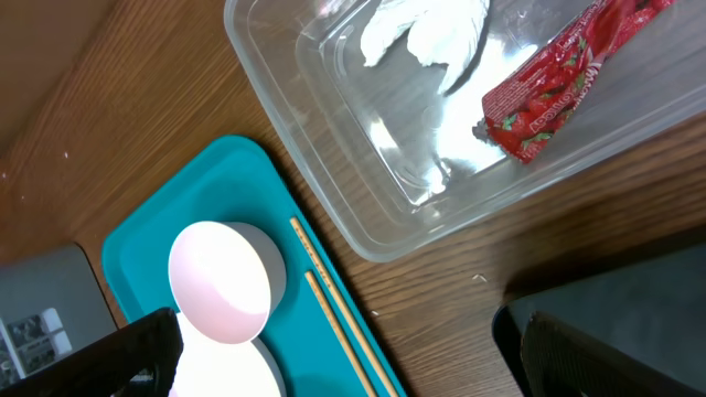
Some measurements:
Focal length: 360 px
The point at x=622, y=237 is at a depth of 242mm.
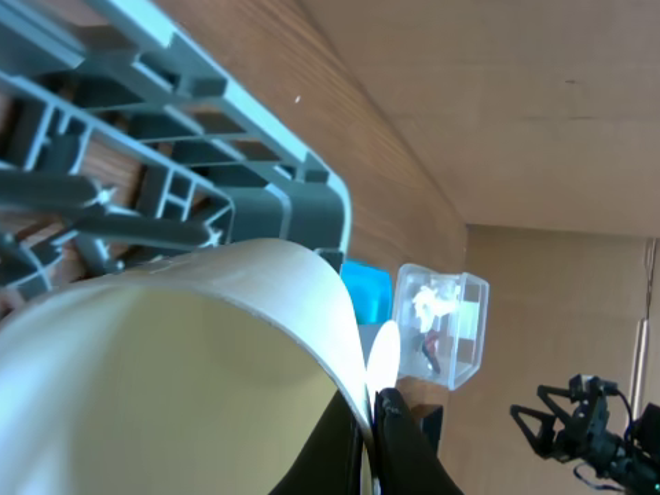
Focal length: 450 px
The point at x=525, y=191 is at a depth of 836mm.
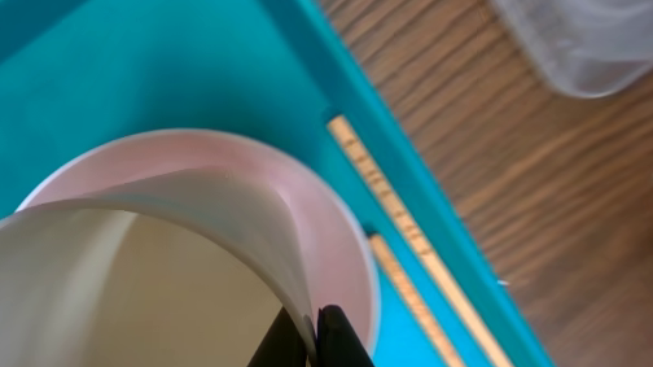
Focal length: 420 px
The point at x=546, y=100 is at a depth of 193mm.
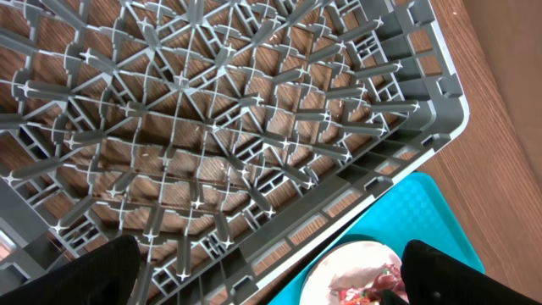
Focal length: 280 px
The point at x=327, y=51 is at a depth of 332mm.
